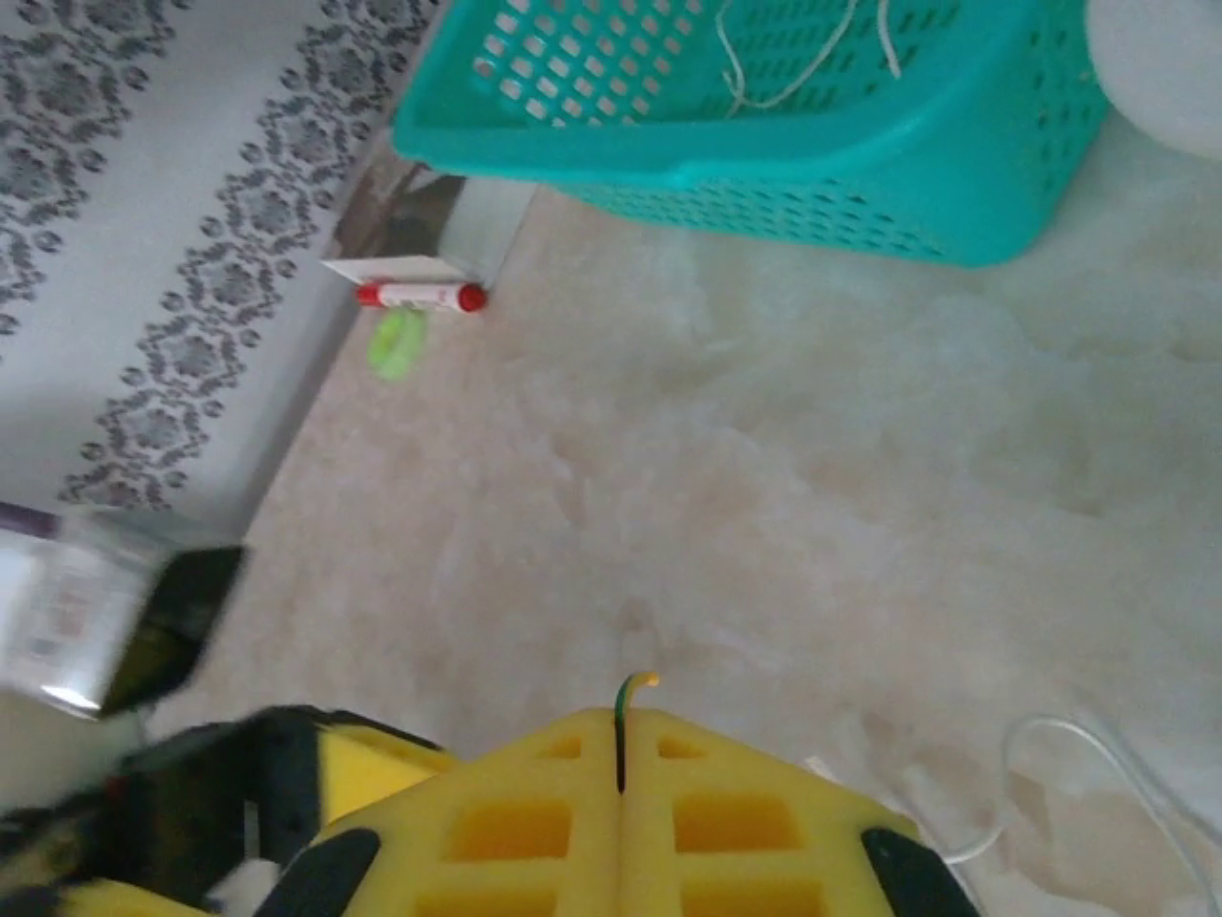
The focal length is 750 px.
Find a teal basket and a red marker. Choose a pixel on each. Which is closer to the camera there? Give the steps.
Teal basket: at (600, 100), depth ≈ 33.9 cm
Red marker: at (384, 295), depth ≈ 48.1 cm
Depths: 33.9 < 48.1
Closer: teal basket
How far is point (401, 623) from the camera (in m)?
0.36
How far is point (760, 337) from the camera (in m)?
0.27
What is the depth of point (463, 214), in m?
0.40
